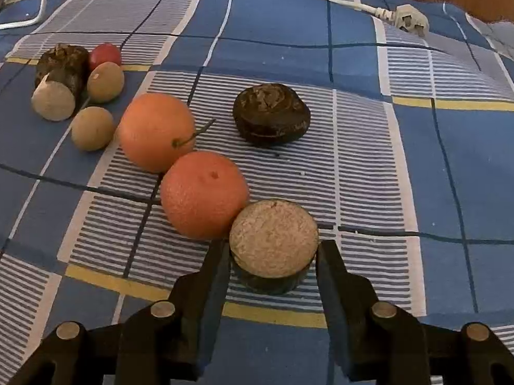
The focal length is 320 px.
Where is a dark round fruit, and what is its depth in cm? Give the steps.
Pixel: (268, 113)
Edges: (234, 120), (307, 107)
Size in the image = sqrt((307 - 234)^2 + (120 - 107)^2) = 74 px
Actual size ≈ 4.1 cm
Distance from the camera = focal length * actual size / size in the image = 320 * 4.1 / 74 = 17.7 cm
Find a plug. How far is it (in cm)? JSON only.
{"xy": [408, 17], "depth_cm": 26.4}
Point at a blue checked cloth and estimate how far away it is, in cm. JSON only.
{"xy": [471, 177], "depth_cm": 17.9}
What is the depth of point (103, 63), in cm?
18.8
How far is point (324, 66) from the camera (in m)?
0.233
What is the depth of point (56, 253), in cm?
12.7
